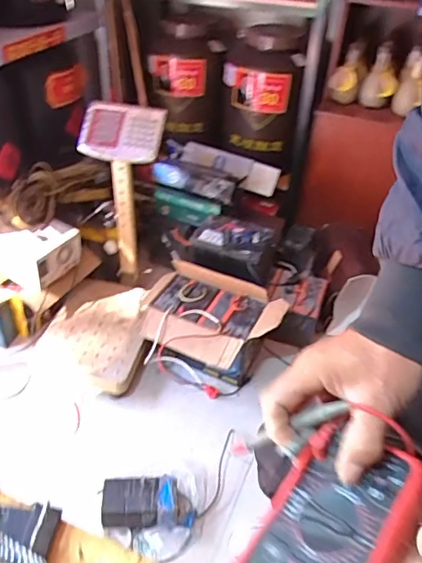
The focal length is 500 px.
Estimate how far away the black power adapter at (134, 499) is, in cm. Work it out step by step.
Endpoints: (101, 502), (176, 502)
Actual span ≈ 18.1 cm
Span in the image = 176 − 101 = 75 px
Depth = focal length × actual span ÷ span in the image = 500 × 18.1 ÷ 75 = 120.7 cm
